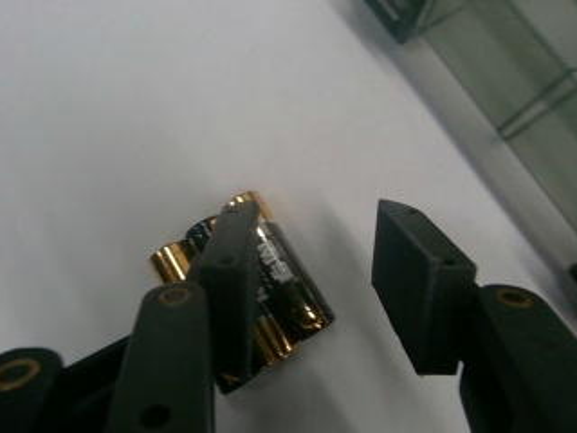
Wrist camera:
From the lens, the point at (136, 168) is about 14 cm away.
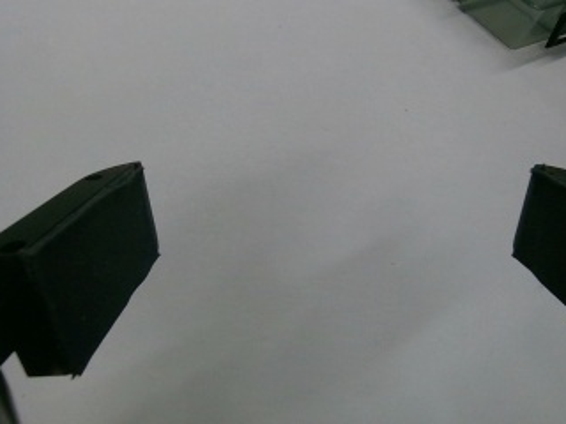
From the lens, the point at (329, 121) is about 21 cm away.
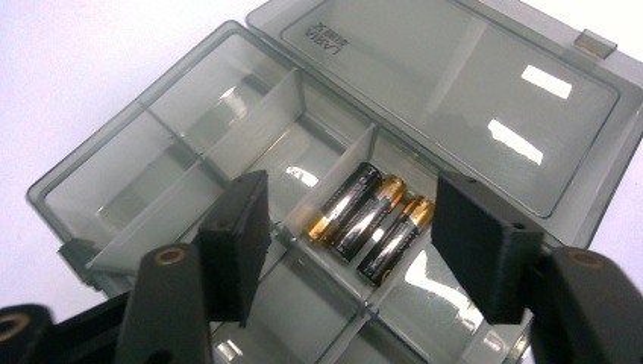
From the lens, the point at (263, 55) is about 19 cm away.
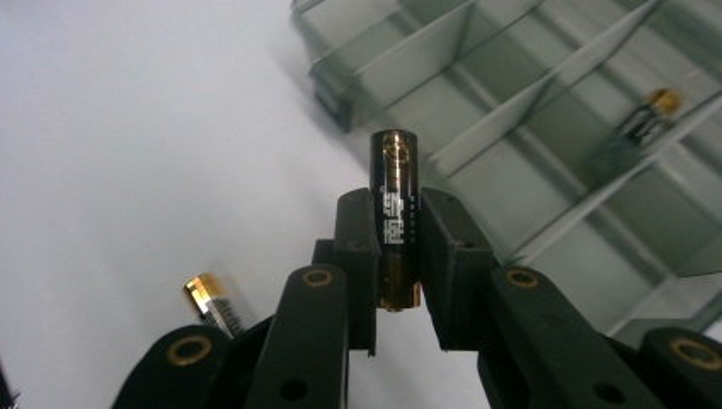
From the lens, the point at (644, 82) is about 19 cm away.
